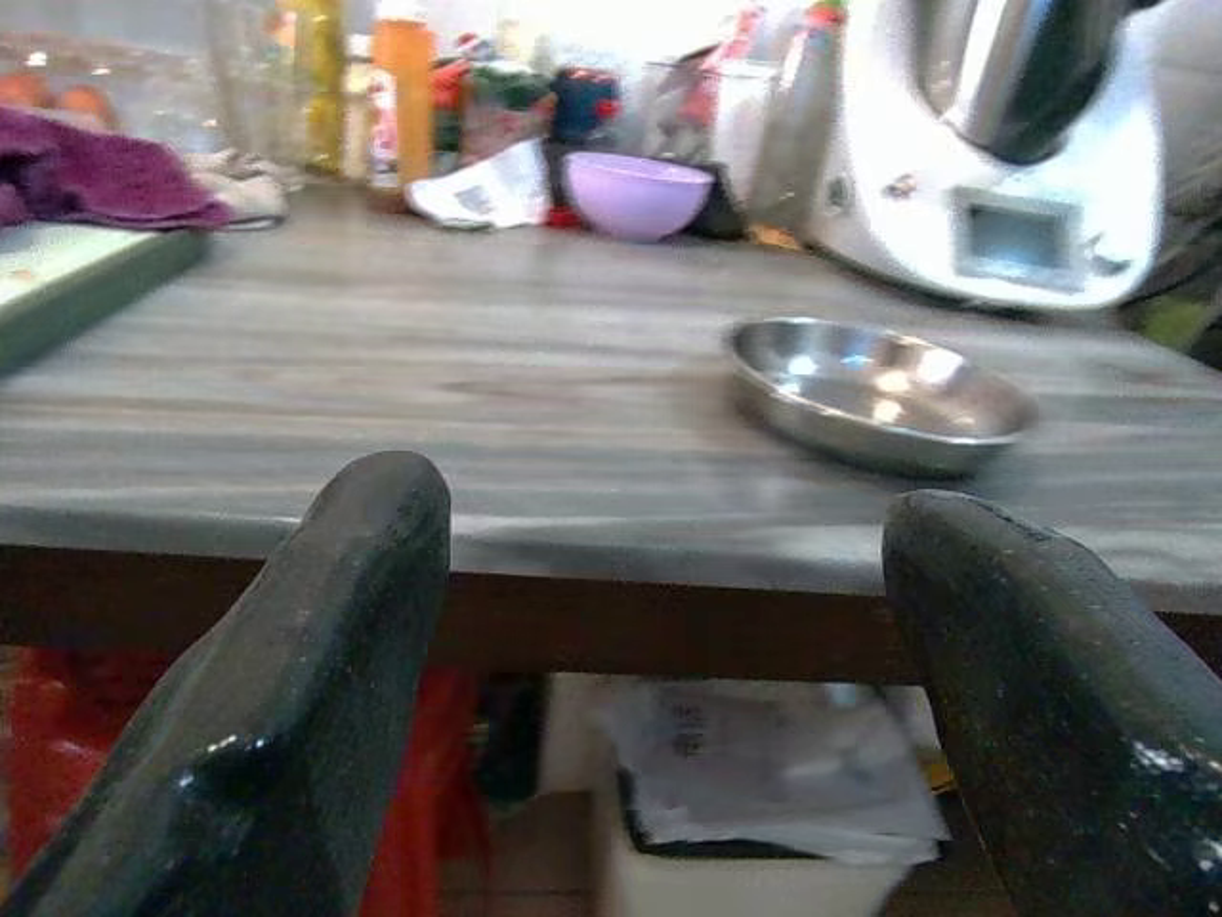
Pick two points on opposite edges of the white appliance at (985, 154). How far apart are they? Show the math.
Physical size ≈ 30.7 cm
Endpoints: (823, 154), (1161, 154)
Apparent size = 1161 − 823 = 338 px
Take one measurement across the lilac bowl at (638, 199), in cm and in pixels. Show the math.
Physical size ≈ 12.7 cm
Endpoints: (565, 188), (699, 209)
Apparent size = √((699 − 565)² + (209 − 188)²) = 136 px
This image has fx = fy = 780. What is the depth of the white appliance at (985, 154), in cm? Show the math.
Depth = focal length × physical size ÷ apparent size = 780 × 30.7 ÷ 338 = 70.8 cm
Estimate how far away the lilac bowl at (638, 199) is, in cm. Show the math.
Depth = focal length × physical size ÷ apparent size = 780 × 12.7 ÷ 136 = 72.8 cm
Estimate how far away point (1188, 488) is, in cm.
39.2
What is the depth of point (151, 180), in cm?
47.6
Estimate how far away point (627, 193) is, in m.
0.694
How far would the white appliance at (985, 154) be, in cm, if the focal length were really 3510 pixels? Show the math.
Depth = focal length × physical size ÷ apparent size = 3510 × 30.7 ÷ 338 = 318.8 cm
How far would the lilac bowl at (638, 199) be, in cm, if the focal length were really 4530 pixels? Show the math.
Depth = focal length × physical size ÷ apparent size = 4530 × 12.7 ÷ 136 = 423.0 cm
